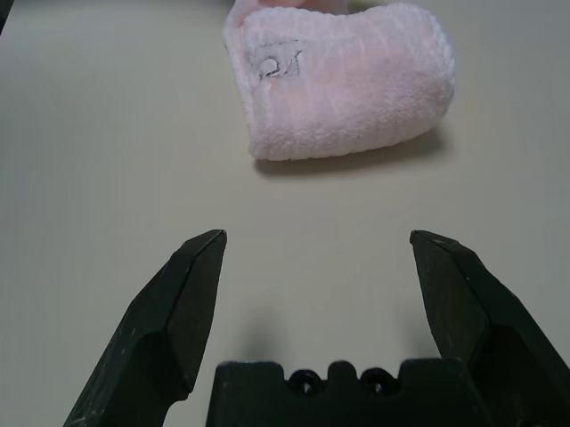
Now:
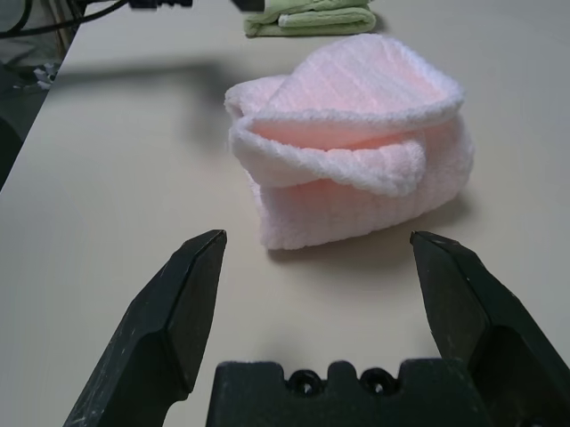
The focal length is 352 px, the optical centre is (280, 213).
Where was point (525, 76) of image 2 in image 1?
[516, 25]
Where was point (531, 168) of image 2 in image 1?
[503, 112]
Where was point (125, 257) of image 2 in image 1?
[115, 154]
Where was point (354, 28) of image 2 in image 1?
out of view
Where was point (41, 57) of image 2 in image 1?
out of view
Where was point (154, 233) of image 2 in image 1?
[144, 135]
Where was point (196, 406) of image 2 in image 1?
hidden
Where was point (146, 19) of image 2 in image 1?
out of view
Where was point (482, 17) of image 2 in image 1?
out of view
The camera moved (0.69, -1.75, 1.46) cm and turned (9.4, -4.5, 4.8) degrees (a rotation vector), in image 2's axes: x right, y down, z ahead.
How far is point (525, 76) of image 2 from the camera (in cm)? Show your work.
Same point in image 1: (516, 25)
Lens distortion: small
With the camera's turn undone = (516, 25) rotated by (-9.4, 4.5, -4.8) degrees = (524, 67)
Parallax in y = 67 - 76 = -9 px, too small to triangulate
Estimated depth ~ 36.4 cm
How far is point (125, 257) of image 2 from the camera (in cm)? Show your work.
Same point in image 1: (115, 154)
Lens distortion: small
With the camera's turn undone = (115, 154) rotated by (-9.4, 4.5, -4.8) degrees = (147, 225)
Parallax in y = 225 - 257 = -32 px
Pixels from centre = 225 - 213 = 12 px
Depth = (focal length * move down - pixels from centre * move ahead) / parallax = (352 * (-1.75) - 12 * 1.46) / (-32) = (-616 - 17.52) / (-32) = -633.52 / (-32) = 19.8 cm
